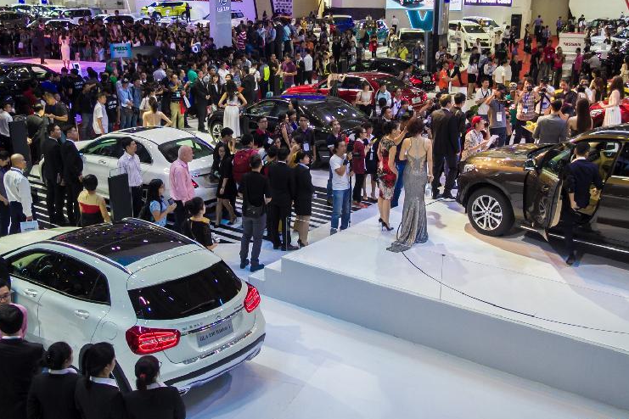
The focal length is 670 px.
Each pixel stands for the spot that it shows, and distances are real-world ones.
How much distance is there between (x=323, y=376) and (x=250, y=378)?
0.71 meters

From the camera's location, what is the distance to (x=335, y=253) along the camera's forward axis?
8.14 meters

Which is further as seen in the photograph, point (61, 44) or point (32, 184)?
point (61, 44)

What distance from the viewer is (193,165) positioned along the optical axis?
10.1 metres

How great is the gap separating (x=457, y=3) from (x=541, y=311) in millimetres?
25712

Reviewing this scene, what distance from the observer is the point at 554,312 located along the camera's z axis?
20.9 feet

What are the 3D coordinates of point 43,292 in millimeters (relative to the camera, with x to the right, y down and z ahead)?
(-2394, 731, 5949)

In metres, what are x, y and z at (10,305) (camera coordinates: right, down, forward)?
(-2.07, 0.66, 4.59)

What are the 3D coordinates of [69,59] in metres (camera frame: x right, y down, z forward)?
(-9.44, -5.77, 25.70)

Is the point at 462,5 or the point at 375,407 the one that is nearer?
the point at 375,407

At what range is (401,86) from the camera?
17618 mm

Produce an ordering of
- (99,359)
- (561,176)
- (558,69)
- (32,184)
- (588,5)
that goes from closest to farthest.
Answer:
(99,359)
(561,176)
(32,184)
(558,69)
(588,5)

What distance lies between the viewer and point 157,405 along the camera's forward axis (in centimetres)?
400

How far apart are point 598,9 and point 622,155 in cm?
3076

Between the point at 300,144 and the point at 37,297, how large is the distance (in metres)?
4.74

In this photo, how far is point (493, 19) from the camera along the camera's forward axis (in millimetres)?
33398

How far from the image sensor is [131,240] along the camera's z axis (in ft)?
20.4

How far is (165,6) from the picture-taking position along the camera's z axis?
39.1 meters

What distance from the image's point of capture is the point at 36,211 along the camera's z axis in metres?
11.0

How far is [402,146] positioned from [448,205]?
2.53 m

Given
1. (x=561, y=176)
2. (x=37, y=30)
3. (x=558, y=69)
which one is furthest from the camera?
(x=37, y=30)

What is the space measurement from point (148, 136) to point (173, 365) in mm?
5791

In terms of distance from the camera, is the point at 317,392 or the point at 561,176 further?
the point at 561,176
